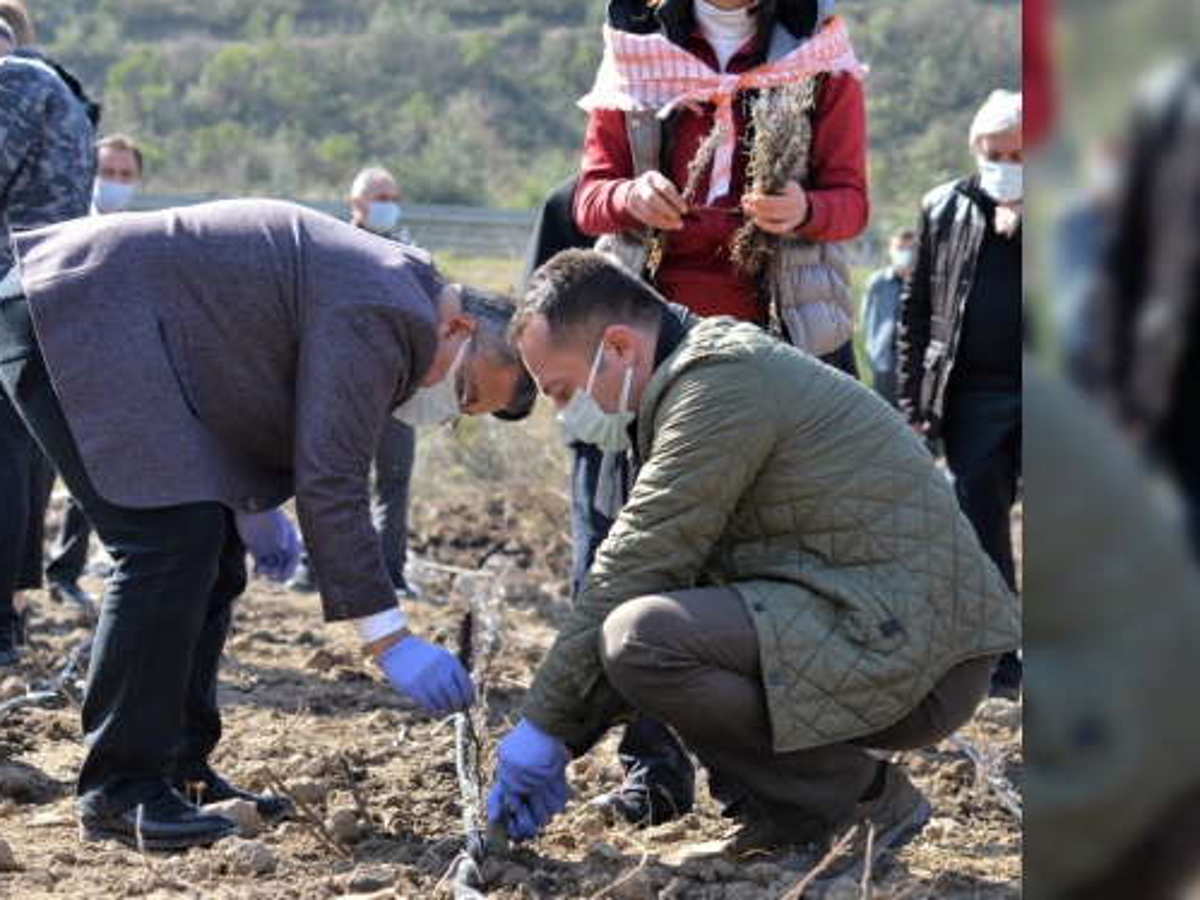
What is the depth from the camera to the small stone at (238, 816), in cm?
428.5
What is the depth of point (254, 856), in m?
3.859
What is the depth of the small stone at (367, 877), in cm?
381.1
